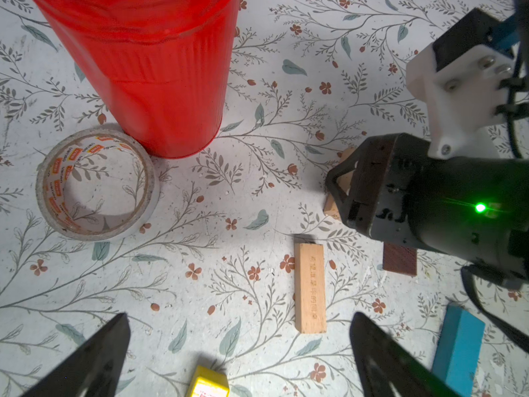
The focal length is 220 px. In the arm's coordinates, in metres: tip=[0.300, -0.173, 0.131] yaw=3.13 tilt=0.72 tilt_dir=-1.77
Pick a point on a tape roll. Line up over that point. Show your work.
Tape roll: pixel (96, 185)
Going straight down, the gripper lands at: (216, 289)
Gap right in the image: about -0.114 m
Gap up in the image: about 0.089 m
Image right, in the arm's axes = (cos(yaw), sin(yaw)) = (cos(3.13), sin(3.13)) = (-1.000, 0.012)
Image up, in the arm's axes = (-sin(yaw), cos(yaw)) = (-0.012, -1.000)
Move = gap right * image right + gap up * image up = -0.114 * (-1.000, 0.012) + 0.089 * (-0.012, -1.000) = (0.113, -0.090) m
Target = tip + move = (0.300, -0.173) + (0.113, -0.090) = (0.413, -0.263) m
Distance to move = sqrt(0.113^2 + (-0.090)^2) = 0.144 m
Already lined up (within 0.02 m)? 0.144 >= 0.02, so no
